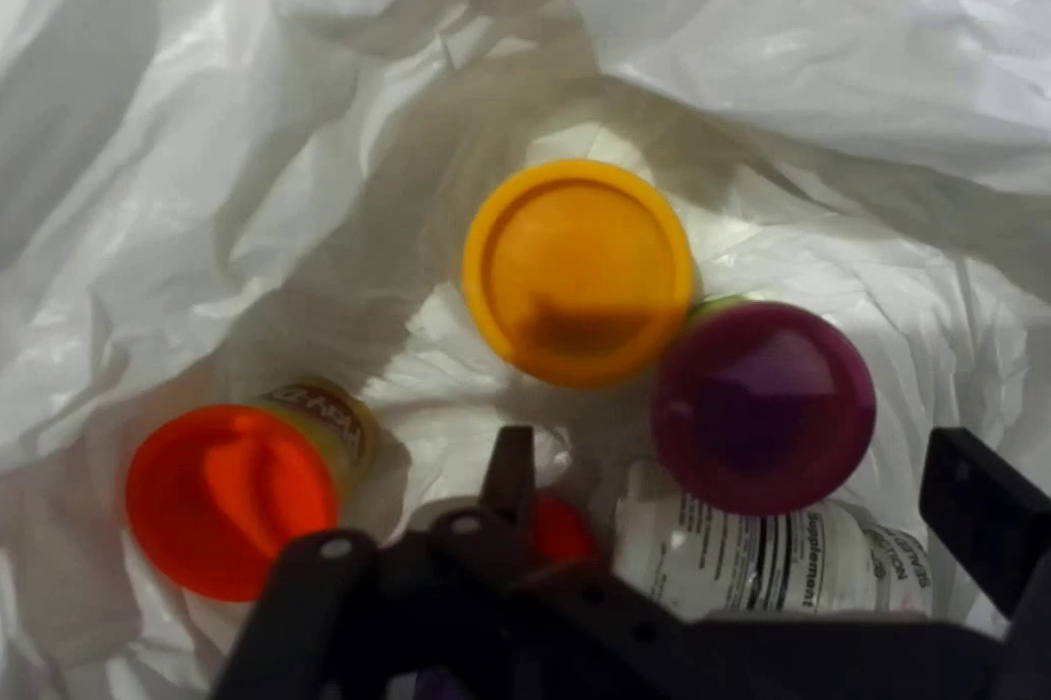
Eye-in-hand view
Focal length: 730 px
Operator: Is the orange-yellow container seen at column 575, row 254 small enough across to fit a 10 cm opening? Return JSON.
Robot: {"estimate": true}
Operator: For a 10 cm opening, is the purple-lidded container seen at column 761, row 418 narrow enough? Return JSON.
Robot: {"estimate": true}
